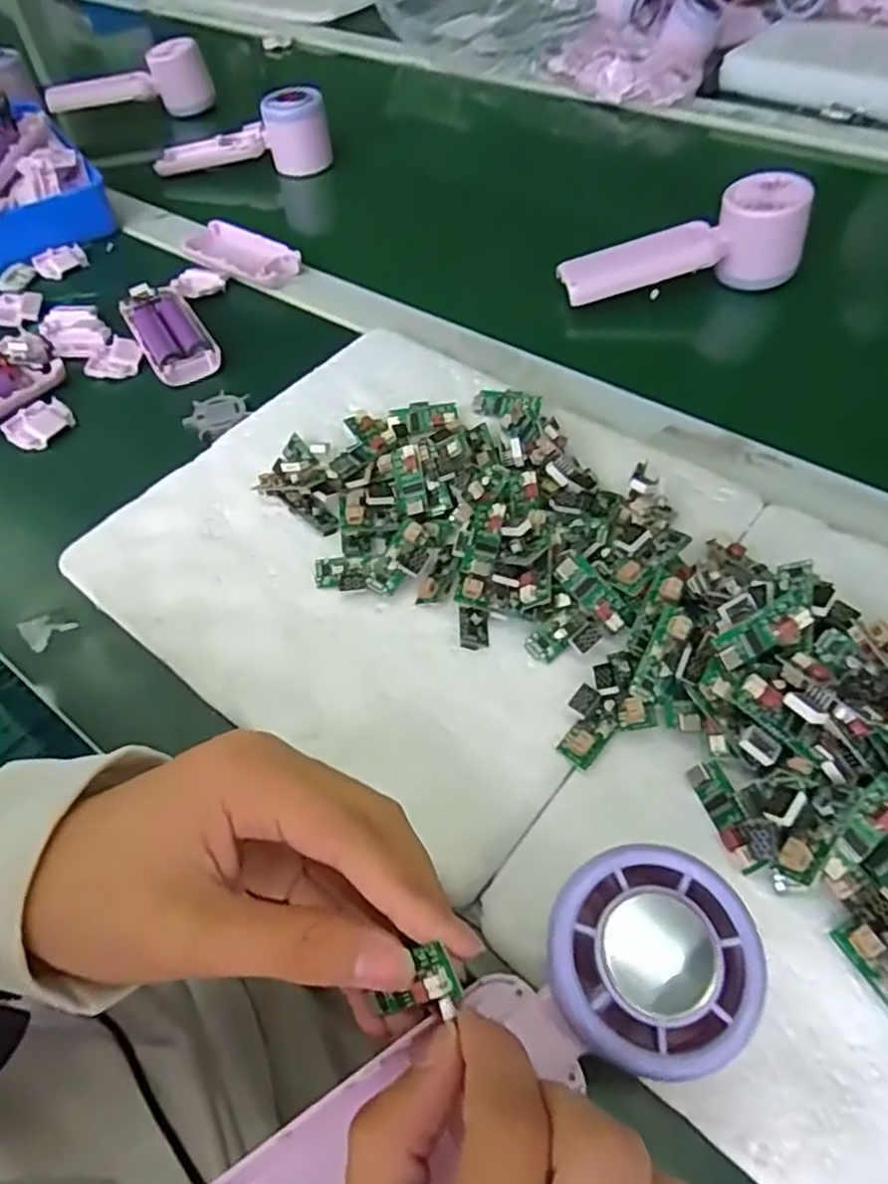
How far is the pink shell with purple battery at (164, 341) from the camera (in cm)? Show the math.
Edge pixels: (140, 284), (199, 381)
Physical size ~ 7.9 cm
Apparent size = sqrt((199 - 140)**2 + (381 - 284)**2) = 114 px
Focal length ~ 690 px
Distance from the camera = focal length * physical size / apparent size = 690 * 7.9 / 114 = 47.8 cm
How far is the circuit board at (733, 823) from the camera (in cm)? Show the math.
Edge pixels: (699, 763), (758, 869)
Physical size ~ 4.4 cm
Apparent size = sqrt((758 - 699)**2 + (869 - 763)**2) = 121 px
Distance from the camera = focal length * physical size / apparent size = 690 * 4.4 / 121 = 25.1 cm
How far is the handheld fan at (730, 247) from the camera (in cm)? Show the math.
Edge pixels: (569, 306), (814, 191)
Physical size ~ 18.2 cm
Apparent size = sqrt((814 - 569)**2 + (306 - 191)**2) = 271 px
Distance from the camera = focal length * physical size / apparent size = 690 * 18.2 / 271 = 46.3 cm
